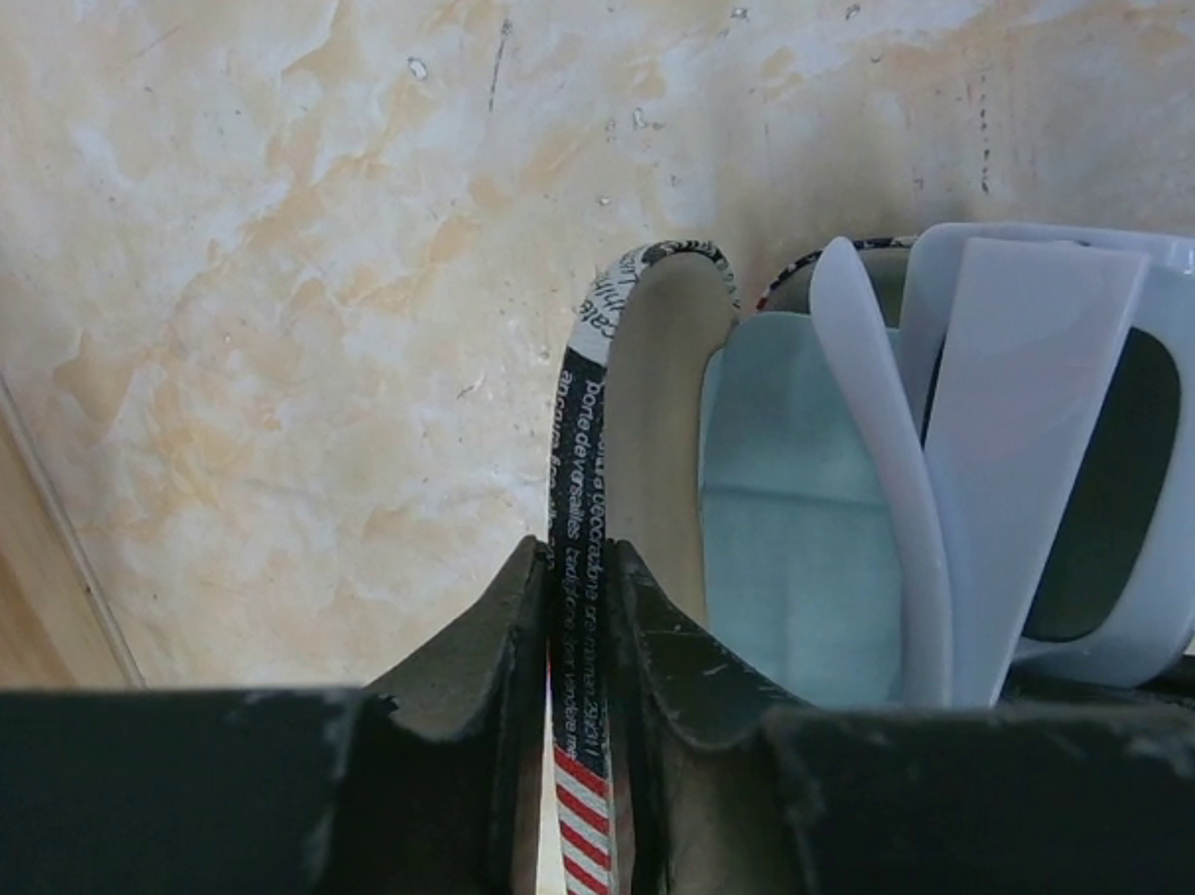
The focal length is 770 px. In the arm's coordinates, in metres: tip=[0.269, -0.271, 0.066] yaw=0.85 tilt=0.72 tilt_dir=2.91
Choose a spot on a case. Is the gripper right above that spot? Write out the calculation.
Case: pixel (594, 403)
Going straight down, the gripper lands at: (659, 491)
Error right in the image ≈ 0.012 m (as if seen from straight overhead; perspective puts the point's pixel left of the landing spot)
Error up in the image ≈ 0.036 m
Image right, in the arm's axes = (cos(yaw), sin(yaw)) = (cos(0.85), sin(0.85)) = (0.660, 0.751)
Image up, in the arm's axes = (-sin(yaw), cos(yaw)) = (-0.751, 0.660)
Move = error right * image right + error up * image up = 0.012 * (0.660, 0.751) + 0.036 * (-0.751, 0.660) = (-0.019, 0.033) m
Target = tip + move = (0.269, -0.271) + (-0.019, 0.033) = (0.250, -0.238) m
Length of the move = sqrt((-0.019)^2 + 0.033^2) = 0.038 m
Lined up (within 0.02 m)? 0.038 >= 0.02, so no
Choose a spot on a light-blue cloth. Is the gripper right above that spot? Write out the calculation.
Light-blue cloth: pixel (793, 501)
Going straight down, the gripper lands at: (659, 491)
Error right in the image ≈ 0.036 m
Error up in the image ≈ 0.009 m
Image right, in the arm's axes = (cos(yaw), sin(yaw)) = (cos(0.85), sin(0.85)) = (0.660, 0.751)
Image up, in the arm's axes = (-sin(yaw), cos(yaw)) = (-0.751, 0.660)
Move = error right * image right + error up * image up = 0.036 * (0.660, 0.751) + 0.009 * (-0.751, 0.660) = (0.017, 0.033) m
Target = tip + move = (0.269, -0.271) + (0.017, 0.033) = (0.286, -0.238) m
Length of the move = sqrt(0.017^2 + 0.033^2) = 0.037 m
Lined up (within 0.02 m)? 0.037 >= 0.02, so no
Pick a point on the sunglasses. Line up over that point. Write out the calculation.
Sunglasses: pixel (1008, 442)
Going straight down, the gripper lands at: (659, 491)
Error right in the image ≈ 0.068 m
Error up in the image ≈ 0.035 m
Image right, in the arm's axes = (cos(yaw), sin(yaw)) = (cos(0.85), sin(0.85)) = (0.660, 0.751)
Image up, in the arm's axes = (-sin(yaw), cos(yaw)) = (-0.751, 0.660)
Move = error right * image right + error up * image up = 0.068 * (0.660, 0.751) + 0.035 * (-0.751, 0.660) = (0.019, 0.074) m
Target = tip + move = (0.269, -0.271) + (0.019, 0.074) = (0.288, -0.197) m
Length of the move = sqrt(0.019^2 + 0.074^2) = 0.076 m
Lined up to begin with (within 0.02 m)? 0.076 >= 0.02, so no
